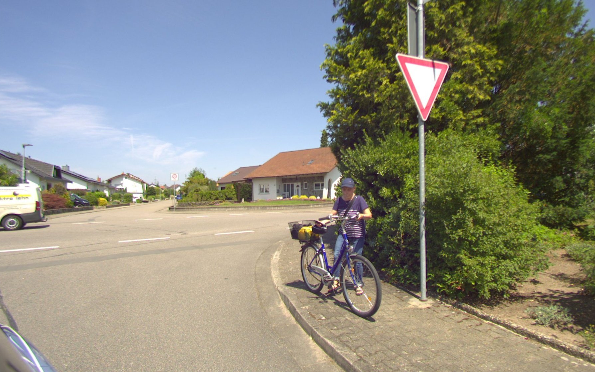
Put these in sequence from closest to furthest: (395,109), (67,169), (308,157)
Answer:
(395,109)
(308,157)
(67,169)

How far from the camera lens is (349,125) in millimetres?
7323

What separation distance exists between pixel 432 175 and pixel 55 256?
850cm

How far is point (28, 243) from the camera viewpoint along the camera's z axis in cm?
1016

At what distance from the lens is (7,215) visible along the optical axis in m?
13.7

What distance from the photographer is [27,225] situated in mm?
14034

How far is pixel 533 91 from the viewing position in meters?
6.68

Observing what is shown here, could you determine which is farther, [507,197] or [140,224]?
[140,224]

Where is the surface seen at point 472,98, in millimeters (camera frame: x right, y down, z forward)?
(3560, -1746, 6811)

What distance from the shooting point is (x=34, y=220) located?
14228 mm

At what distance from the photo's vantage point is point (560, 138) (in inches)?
271

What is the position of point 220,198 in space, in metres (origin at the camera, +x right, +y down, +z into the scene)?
(-11.08, 1.70, 47.17)

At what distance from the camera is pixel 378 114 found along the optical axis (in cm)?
672

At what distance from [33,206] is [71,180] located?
5761 centimetres

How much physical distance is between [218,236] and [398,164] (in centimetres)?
747

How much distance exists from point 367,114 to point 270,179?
3789 cm

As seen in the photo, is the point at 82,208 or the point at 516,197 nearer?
the point at 516,197

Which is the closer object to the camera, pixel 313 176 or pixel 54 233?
pixel 54 233

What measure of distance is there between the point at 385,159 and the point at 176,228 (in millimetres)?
10755

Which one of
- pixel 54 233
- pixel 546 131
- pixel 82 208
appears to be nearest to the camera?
pixel 546 131

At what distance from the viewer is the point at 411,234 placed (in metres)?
5.08

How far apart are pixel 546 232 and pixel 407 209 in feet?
5.82

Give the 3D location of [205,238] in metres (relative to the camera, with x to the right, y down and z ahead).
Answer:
(-2.97, 1.65, 10.68)
